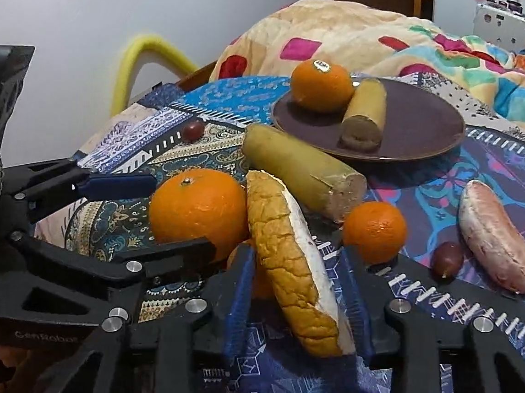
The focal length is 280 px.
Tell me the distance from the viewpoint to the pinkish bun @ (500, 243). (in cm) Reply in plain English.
Seen from the camera, the pinkish bun @ (500, 243) lies at a depth of 13.3 cm.
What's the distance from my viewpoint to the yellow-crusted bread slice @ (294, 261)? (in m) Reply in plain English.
From the viewpoint of this photo, the yellow-crusted bread slice @ (294, 261) is 0.106 m away.
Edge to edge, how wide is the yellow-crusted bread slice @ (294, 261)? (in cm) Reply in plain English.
The true width of the yellow-crusted bread slice @ (294, 261) is 2.3 cm.
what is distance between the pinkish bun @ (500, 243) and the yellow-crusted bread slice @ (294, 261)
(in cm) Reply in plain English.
The actual distance between the pinkish bun @ (500, 243) and the yellow-crusted bread slice @ (294, 261) is close to 12.5 cm.
